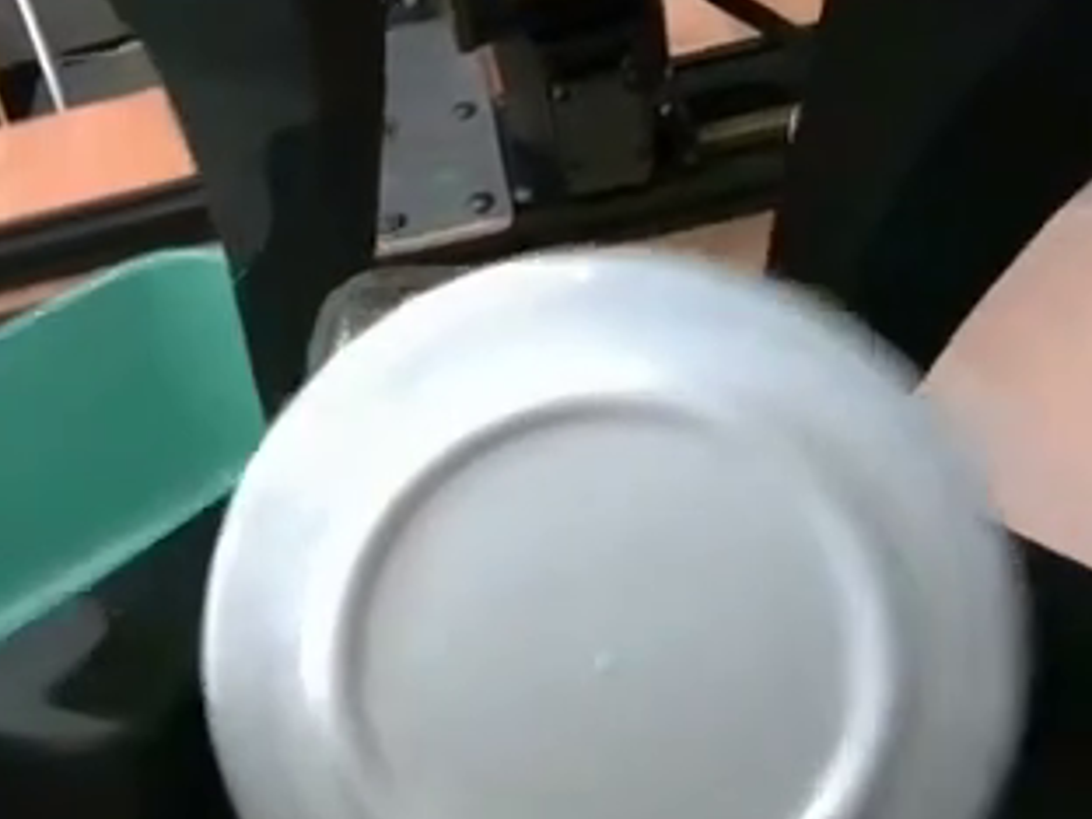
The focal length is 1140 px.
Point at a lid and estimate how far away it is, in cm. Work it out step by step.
Position in the image: (621, 596)
Opposite edges: (211, 588), (1023, 588)
Apparent size = 1023 - 211 = 812 px
Physical size ≈ 4.6 cm
Depth = focal length × physical size / apparent size = 1140 × 4.6 / 812 = 6.5 cm
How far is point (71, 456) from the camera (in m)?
0.328
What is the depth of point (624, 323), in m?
0.065
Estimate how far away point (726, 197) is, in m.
0.378
